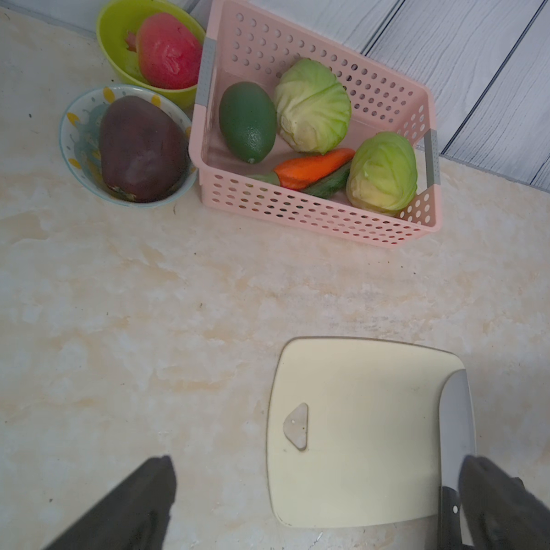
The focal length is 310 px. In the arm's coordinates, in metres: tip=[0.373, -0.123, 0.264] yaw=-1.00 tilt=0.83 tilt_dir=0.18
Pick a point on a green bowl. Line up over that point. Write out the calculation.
Green bowl: pixel (114, 33)
Spot straight below the gripper: (211, 402)
Gap right in the image ≈ -0.132 m
Gap up in the image ≈ 0.358 m
Image right, in the arm's axes = (cos(yaw), sin(yaw)) = (cos(-1.00), sin(-1.00)) = (0.540, -0.841)
Image up, in the arm's axes = (-sin(yaw), cos(yaw)) = (0.841, 0.540)
Move = gap right * image right + gap up * image up = -0.132 * (0.540, -0.841) + 0.358 * (0.841, 0.540) = (0.230, 0.304) m
Goal = tip + move = (0.373, -0.123) + (0.230, 0.304) = (0.603, 0.181) m
Distance to move = sqrt(0.230^2 + 0.304^2) = 0.381 m
Lined up to begin with (within 0.02 m)? 0.381 >= 0.02, so no
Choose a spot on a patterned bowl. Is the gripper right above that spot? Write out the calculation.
Patterned bowl: pixel (72, 137)
Spot straight below the gripper: (211, 402)
Gap right in the image ≈ -0.144 m
Gap up in the image ≈ 0.221 m
Image right, in the arm's axes = (cos(yaw), sin(yaw)) = (cos(-1.00), sin(-1.00)) = (0.540, -0.841)
Image up, in the arm's axes = (-sin(yaw), cos(yaw)) = (0.841, 0.540)
Move = gap right * image right + gap up * image up = -0.144 * (0.540, -0.841) + 0.221 * (0.841, 0.540) = (0.108, 0.240) m
Goal = tip + move = (0.373, -0.123) + (0.108, 0.240) = (0.481, 0.117) m
Distance to move = sqrt(0.108^2 + 0.240^2) = 0.263 m
Lined up (within 0.02 m)? 0.263 >= 0.02, so no
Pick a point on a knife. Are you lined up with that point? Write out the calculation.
Knife: pixel (456, 419)
Spot straight below the gripper: (211, 402)
Gap right in the image ≈ 0.327 m
Gap up in the image ≈ -0.031 m
Image right, in the arm's axes = (cos(yaw), sin(yaw)) = (cos(-1.00), sin(-1.00)) = (0.540, -0.841)
Image up, in the arm's axes = (-sin(yaw), cos(yaw)) = (0.841, 0.540)
Move = gap right * image right + gap up * image up = 0.327 * (0.540, -0.841) + (-0.031) * (0.841, 0.540) = (0.151, -0.292) m
Goal = tip + move = (0.373, -0.123) + (0.151, -0.292) = (0.524, -0.415) m
Distance to move = sqrt(0.151^2 + (-0.292)^2) = 0.329 m
Lined up (within 0.02 m)? 0.329 >= 0.02, so no
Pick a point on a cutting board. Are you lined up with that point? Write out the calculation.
Cutting board: pixel (353, 438)
Spot straight below the gripper: (211, 402)
Gap right in the image ≈ 0.164 m
Gap up in the image ≈ -0.042 m
Image right, in the arm's axes = (cos(yaw), sin(yaw)) = (cos(-1.00), sin(-1.00)) = (0.540, -0.841)
Image up, in the arm's axes = (-sin(yaw), cos(yaw)) = (0.841, 0.540)
Move = gap right * image right + gap up * image up = 0.164 * (0.540, -0.841) + (-0.042) * (0.841, 0.540) = (0.053, -0.161) m
Goal = tip + move = (0.373, -0.123) + (0.053, -0.161) = (0.426, -0.284) m
Distance to move = sqrt(0.053^2 + (-0.161)^2) = 0.169 m
Lined up (within 0.02 m)? 0.169 >= 0.02, so no
